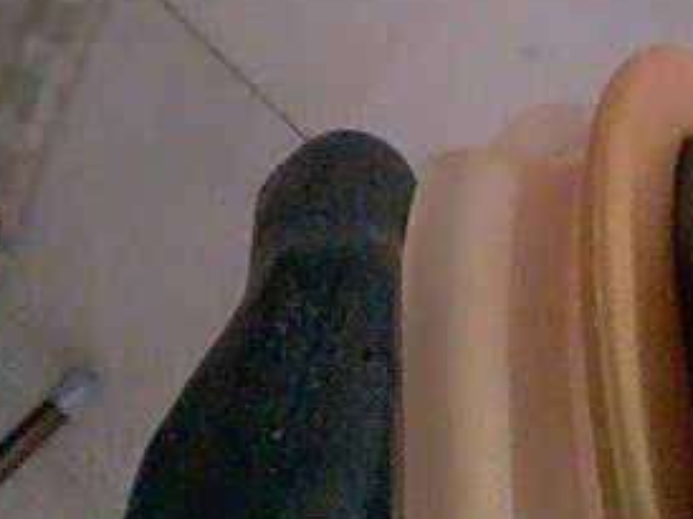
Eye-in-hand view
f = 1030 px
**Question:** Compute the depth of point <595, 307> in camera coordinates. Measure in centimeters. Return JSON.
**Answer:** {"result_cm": 7}

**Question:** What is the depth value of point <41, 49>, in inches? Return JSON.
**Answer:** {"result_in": 26}

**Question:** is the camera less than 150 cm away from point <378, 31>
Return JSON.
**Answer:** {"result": true}

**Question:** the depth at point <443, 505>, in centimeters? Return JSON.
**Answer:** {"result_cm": 7}

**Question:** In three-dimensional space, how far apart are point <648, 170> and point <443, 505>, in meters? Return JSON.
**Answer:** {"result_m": 0.03}

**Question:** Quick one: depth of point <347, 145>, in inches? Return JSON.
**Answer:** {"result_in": 4}

